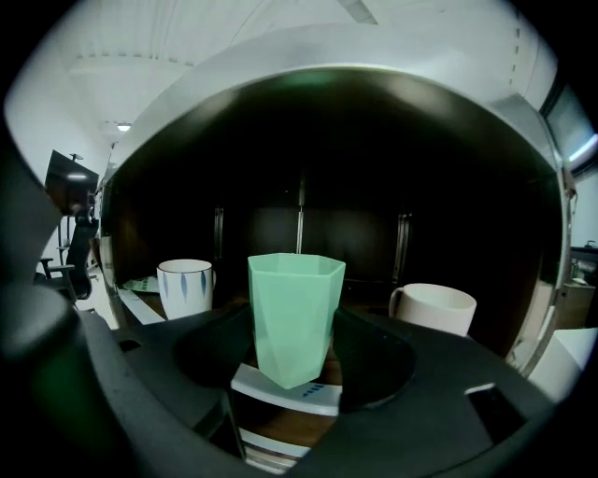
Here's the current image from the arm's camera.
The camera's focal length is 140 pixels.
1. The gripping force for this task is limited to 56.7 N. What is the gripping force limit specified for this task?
The gripping force limit is 56.7 N.
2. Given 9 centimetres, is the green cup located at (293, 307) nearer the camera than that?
Yes
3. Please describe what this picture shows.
A wide-angle view from a gripper shows a faceted container between two mugs, with a dark panel behind them and part of a room visible at the sides.
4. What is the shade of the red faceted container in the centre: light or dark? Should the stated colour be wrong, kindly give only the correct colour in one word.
Green
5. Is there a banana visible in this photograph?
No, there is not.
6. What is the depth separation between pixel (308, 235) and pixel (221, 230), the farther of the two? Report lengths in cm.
8.3
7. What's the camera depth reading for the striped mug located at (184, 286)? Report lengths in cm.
13.3
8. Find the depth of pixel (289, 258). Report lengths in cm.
11.6
